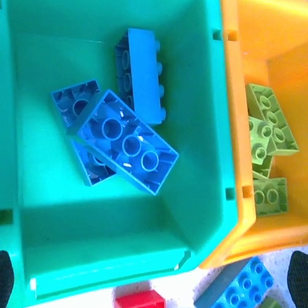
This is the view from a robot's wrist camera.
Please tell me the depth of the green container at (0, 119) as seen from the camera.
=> Measured from the camera, the green container at (0, 119) is 4.5 inches away.
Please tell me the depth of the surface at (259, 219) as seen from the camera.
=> Measured from the camera, the surface at (259, 219) is 9.3 inches away.
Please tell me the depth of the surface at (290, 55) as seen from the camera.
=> Measured from the camera, the surface at (290, 55) is 9.7 inches away.
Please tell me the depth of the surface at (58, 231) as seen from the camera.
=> Measured from the camera, the surface at (58, 231) is 7.5 inches away.
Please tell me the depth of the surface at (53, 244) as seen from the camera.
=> Measured from the camera, the surface at (53, 244) is 7.4 inches away.
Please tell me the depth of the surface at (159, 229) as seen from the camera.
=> Measured from the camera, the surface at (159, 229) is 8.4 inches away.
